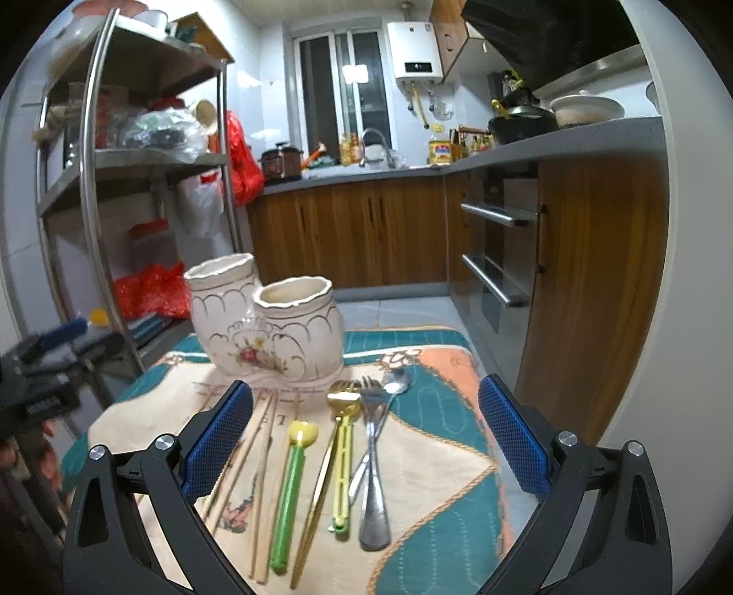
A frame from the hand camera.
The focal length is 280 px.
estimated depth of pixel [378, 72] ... 1.727 m
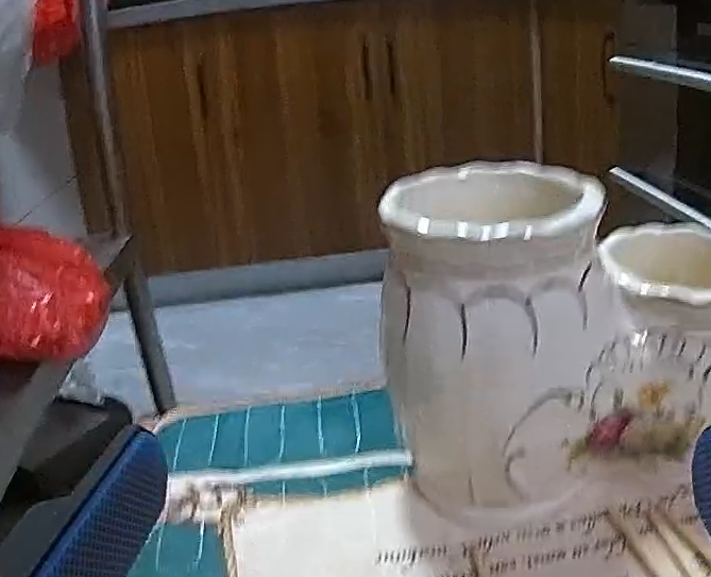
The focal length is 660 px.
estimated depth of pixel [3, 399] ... 0.469 m
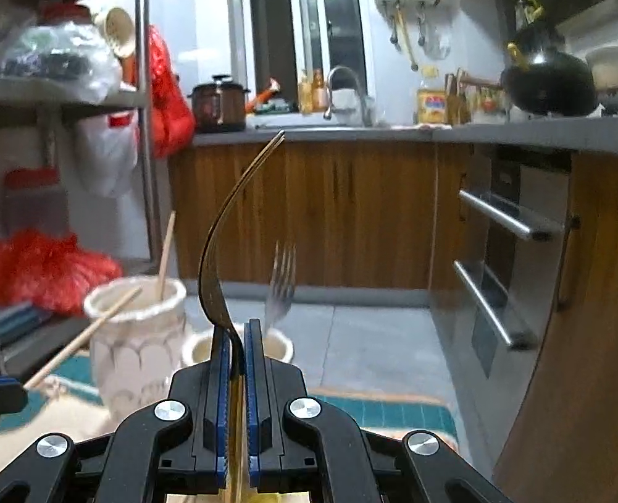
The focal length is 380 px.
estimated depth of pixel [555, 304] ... 0.527 m
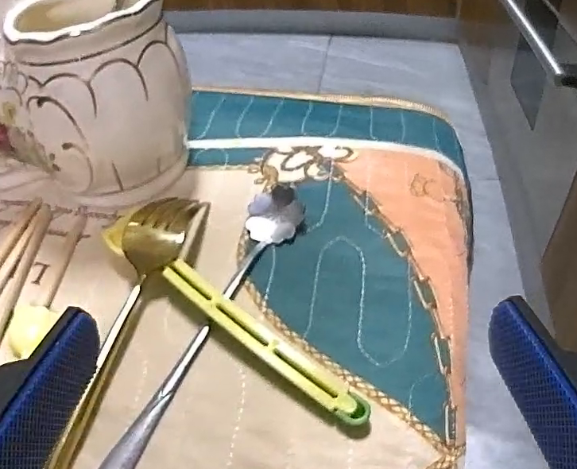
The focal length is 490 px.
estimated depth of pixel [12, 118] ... 0.204 m
